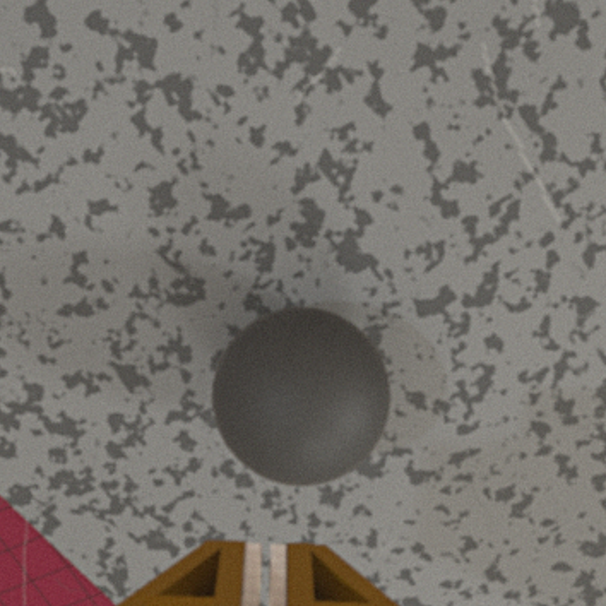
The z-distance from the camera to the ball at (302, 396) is 5.5 in.
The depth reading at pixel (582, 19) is 5.9 in.
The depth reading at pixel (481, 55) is 6.0 in.
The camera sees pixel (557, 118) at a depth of 6.1 in.
